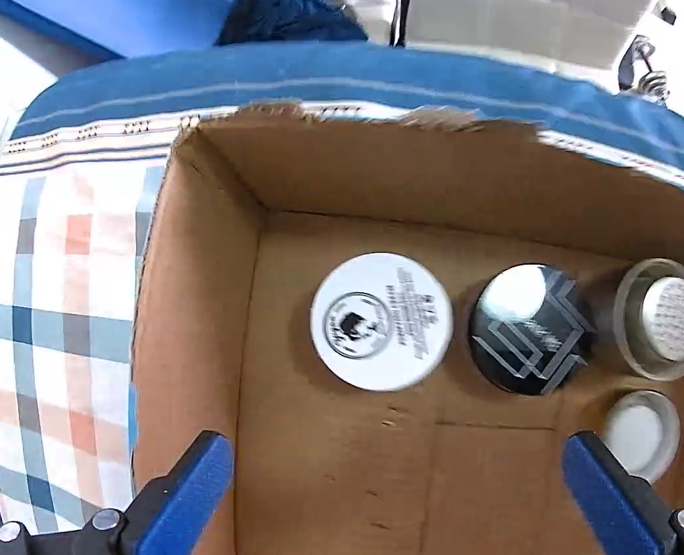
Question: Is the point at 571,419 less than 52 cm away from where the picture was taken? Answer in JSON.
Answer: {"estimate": true}

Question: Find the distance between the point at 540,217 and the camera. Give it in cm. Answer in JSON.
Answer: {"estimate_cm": 19.7}

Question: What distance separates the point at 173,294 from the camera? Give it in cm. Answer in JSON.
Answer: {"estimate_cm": 15.8}

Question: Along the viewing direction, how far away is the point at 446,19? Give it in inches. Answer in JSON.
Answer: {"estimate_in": 22.7}

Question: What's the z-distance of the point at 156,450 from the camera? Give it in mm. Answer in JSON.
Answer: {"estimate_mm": 140}

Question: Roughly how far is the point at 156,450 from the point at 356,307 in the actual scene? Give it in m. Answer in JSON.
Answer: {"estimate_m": 0.117}

